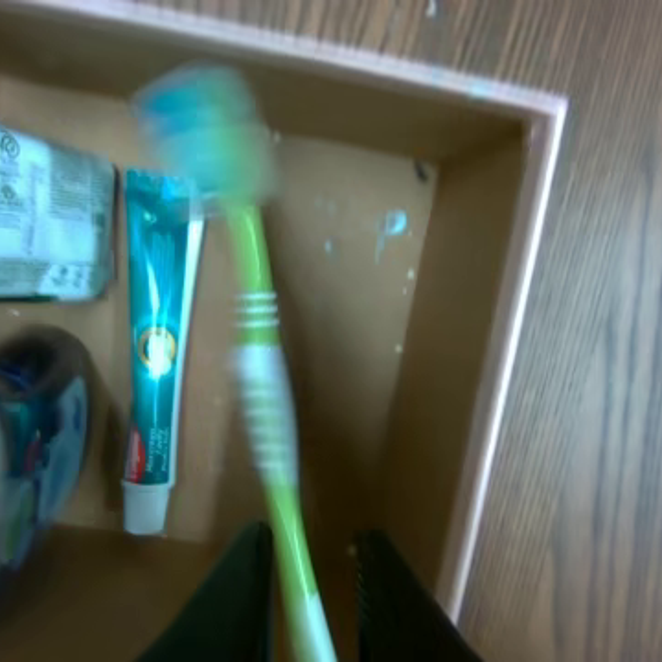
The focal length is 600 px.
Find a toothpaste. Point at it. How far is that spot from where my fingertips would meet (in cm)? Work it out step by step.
Where the fingertips would meet: at (311, 543), depth: about 9.5 cm
Toothpaste: at (164, 219), depth: about 24.0 cm
Forward = object depth - fingertip depth = 24.0 - 9.5 = 14.5 cm
Right of the fingertips: about -6.0 cm
Down from the fingertips: about -7.9 cm
Total distance = sqrt(forward^2 + right^2 + down^2) = sqrt(14.5^2 + (-6.0)^2 + (-7.9)^2) = 17.6 cm
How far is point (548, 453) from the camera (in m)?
0.280
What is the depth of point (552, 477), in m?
0.282
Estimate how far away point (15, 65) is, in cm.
21.1
